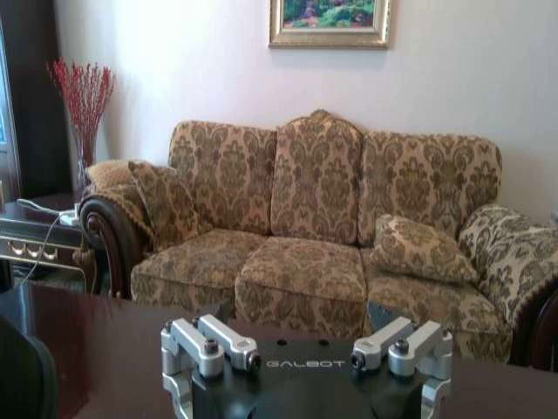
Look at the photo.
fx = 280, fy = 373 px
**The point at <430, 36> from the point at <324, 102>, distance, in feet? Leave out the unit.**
2.3

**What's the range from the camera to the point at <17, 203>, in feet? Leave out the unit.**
6.0

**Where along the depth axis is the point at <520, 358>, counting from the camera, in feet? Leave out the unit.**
3.4

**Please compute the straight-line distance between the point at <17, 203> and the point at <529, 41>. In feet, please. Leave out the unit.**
10.7

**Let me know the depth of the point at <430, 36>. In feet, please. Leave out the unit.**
5.8

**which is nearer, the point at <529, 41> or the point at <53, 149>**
point at <529, 41>

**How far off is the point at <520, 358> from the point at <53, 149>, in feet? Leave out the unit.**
10.2

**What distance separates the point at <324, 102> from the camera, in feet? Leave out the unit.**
6.4

